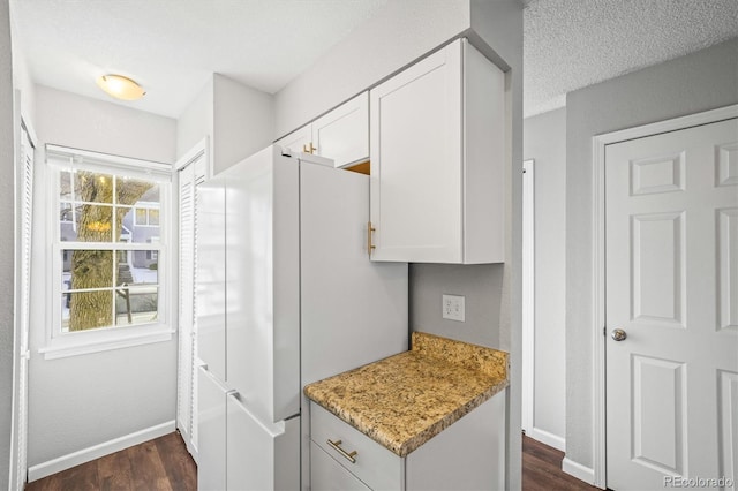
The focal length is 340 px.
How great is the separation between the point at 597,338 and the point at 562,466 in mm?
926

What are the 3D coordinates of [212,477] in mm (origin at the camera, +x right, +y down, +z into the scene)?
(-763, 1135, 1645)

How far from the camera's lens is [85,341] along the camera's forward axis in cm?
245

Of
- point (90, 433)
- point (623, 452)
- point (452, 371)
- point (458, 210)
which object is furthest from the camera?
point (90, 433)

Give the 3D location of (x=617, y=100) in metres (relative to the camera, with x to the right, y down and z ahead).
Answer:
(1.52, -0.89, 2.06)

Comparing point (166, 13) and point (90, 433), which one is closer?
point (166, 13)

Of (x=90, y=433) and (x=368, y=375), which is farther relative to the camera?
(x=90, y=433)

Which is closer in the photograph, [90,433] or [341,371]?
[341,371]

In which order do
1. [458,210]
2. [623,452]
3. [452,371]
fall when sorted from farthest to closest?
1. [623,452]
2. [452,371]
3. [458,210]

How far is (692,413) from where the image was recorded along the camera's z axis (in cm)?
181

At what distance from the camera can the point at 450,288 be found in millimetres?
1573

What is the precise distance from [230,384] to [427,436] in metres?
0.93

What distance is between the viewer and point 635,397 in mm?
2004

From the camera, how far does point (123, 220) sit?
2654 mm

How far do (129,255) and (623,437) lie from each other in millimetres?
3665

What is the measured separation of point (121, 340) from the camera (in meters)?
2.55

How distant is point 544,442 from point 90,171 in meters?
3.99

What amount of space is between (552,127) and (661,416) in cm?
199

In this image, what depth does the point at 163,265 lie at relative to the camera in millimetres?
2801

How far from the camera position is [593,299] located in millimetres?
2160

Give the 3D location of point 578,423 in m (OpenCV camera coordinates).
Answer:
(1.38, 1.17, 2.22)

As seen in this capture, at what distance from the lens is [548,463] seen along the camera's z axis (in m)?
2.34

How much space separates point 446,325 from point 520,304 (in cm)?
34
